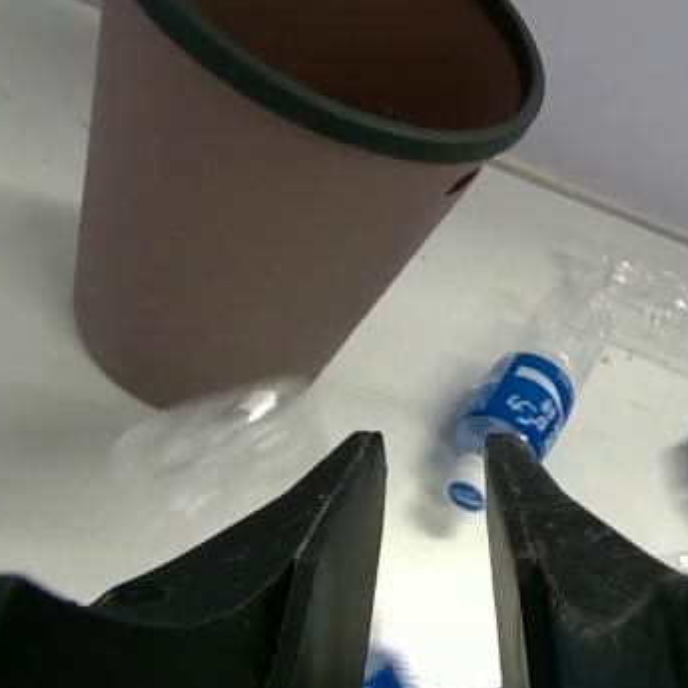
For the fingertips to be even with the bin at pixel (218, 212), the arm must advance 0.167 m.
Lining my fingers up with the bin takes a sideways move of 0.093 m to the left.
